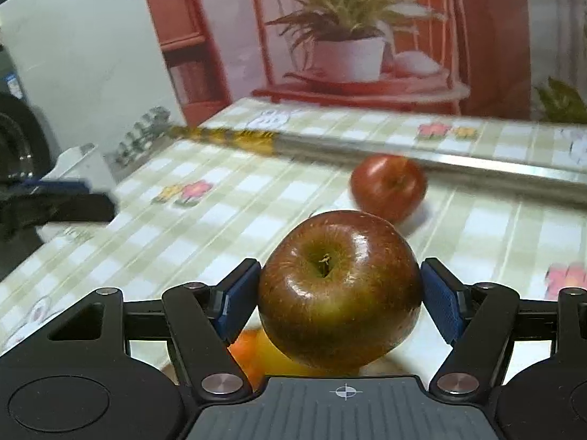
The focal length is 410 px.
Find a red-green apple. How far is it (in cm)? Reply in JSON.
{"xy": [337, 290], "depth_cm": 11.2}
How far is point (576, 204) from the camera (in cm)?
31.8
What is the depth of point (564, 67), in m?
0.576
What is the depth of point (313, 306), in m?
0.111
